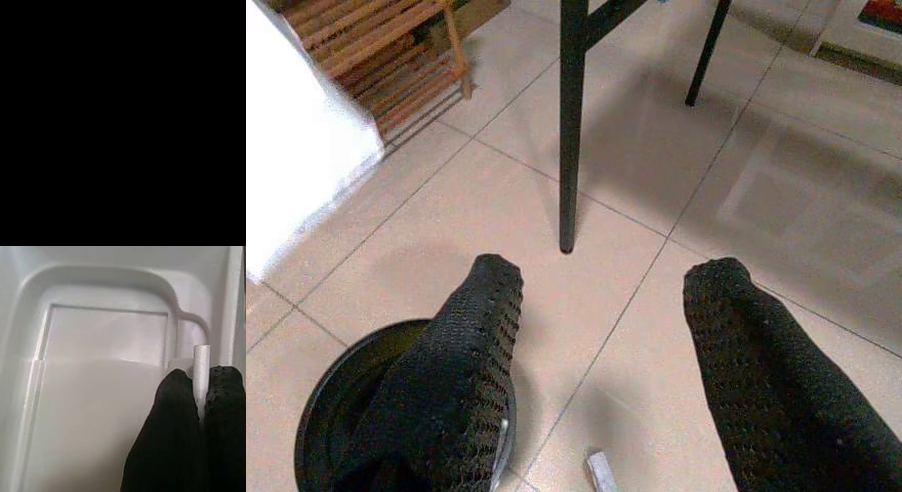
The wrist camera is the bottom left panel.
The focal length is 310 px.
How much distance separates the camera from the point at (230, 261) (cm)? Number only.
10.5
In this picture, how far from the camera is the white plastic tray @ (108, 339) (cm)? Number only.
13.3
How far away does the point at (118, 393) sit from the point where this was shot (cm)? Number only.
12.5
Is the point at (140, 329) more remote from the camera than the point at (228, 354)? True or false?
True
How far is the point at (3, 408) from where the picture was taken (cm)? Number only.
13.1
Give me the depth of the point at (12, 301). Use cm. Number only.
13.4
